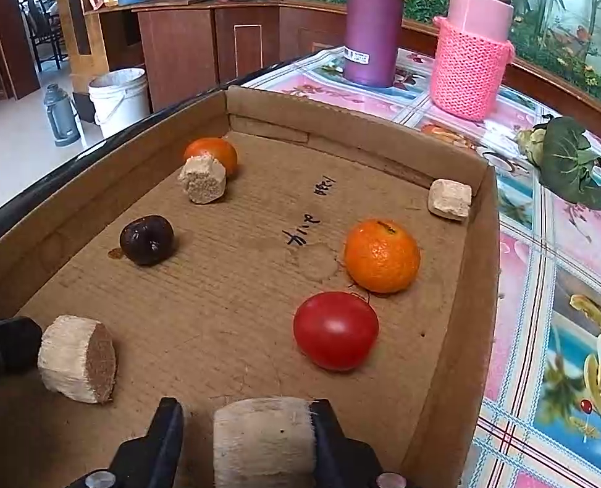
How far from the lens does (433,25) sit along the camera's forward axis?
106.6 centimetres

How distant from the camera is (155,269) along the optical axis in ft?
0.587

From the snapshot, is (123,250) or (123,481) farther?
(123,250)

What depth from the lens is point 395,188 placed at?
9.80 inches

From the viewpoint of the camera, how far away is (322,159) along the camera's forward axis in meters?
0.267

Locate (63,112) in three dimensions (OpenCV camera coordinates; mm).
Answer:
(-1257, -794, 1727)

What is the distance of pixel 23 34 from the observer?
94.04 inches

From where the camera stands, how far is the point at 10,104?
2.503m

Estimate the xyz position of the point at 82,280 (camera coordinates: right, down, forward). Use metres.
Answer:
(-0.111, 0.016, 0.170)

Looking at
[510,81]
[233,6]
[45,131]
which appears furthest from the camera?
[45,131]

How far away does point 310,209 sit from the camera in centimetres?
22.2

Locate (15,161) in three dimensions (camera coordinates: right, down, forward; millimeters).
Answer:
(-1624, -571, 1742)

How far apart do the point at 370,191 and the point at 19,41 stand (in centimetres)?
379.1

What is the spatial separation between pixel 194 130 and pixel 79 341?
18.6 cm

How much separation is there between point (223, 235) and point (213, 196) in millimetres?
28

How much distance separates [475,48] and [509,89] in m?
0.188

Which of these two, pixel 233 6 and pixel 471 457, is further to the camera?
pixel 233 6

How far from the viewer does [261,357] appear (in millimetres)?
148

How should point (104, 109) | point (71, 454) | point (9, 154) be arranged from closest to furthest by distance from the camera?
point (71, 454)
point (104, 109)
point (9, 154)

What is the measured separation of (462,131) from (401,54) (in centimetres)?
25.0

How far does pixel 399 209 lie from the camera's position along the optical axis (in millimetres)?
232

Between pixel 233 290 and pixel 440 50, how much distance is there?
0.356 meters

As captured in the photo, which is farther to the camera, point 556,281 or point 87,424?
point 556,281
